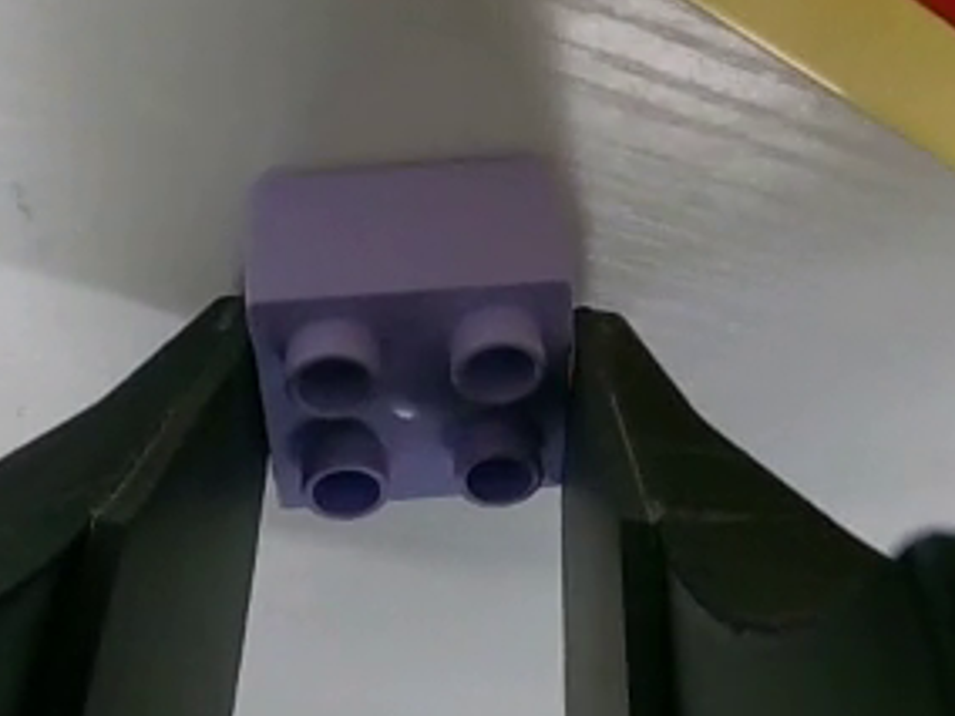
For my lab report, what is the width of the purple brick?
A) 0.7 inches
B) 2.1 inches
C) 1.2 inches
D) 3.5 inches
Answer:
C)
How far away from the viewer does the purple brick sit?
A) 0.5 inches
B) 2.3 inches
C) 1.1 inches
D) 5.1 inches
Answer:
D)
